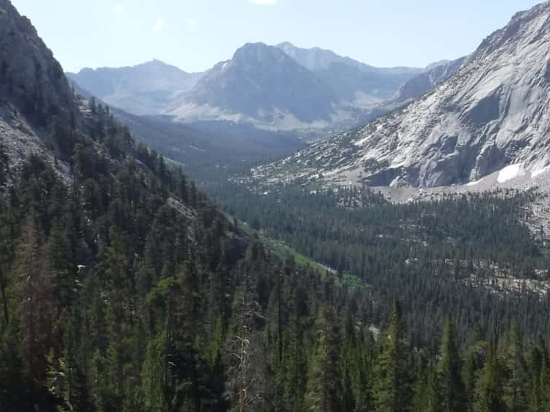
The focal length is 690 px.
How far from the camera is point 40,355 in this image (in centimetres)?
4160

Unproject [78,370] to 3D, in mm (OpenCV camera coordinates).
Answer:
(-11561, 9872, 41954)

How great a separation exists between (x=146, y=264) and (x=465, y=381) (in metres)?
34.6

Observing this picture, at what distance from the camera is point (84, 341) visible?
45.8 meters

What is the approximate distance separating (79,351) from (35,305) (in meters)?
4.00

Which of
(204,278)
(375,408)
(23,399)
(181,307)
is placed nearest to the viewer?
(23,399)

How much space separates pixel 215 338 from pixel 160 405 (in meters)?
17.0

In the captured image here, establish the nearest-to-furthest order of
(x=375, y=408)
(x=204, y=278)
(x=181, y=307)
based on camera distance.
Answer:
(x=375, y=408) → (x=181, y=307) → (x=204, y=278)

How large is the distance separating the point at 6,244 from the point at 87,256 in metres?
18.7

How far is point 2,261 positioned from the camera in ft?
189

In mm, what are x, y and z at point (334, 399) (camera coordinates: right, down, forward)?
(3701, 12024, 41830)

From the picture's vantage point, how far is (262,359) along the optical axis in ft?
136

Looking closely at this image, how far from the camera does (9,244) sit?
199 feet

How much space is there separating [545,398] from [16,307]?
115ft

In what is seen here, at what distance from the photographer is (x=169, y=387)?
44.1 metres

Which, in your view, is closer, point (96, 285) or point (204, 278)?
point (96, 285)

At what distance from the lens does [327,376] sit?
135ft

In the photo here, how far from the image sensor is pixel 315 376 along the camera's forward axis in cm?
4219

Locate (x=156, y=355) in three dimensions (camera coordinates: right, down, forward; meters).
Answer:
(-7.73, 9.95, 46.18)

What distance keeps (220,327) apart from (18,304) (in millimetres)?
15741

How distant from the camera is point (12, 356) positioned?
37.1 meters

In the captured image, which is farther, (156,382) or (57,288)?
(57,288)

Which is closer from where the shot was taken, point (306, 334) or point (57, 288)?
point (57, 288)
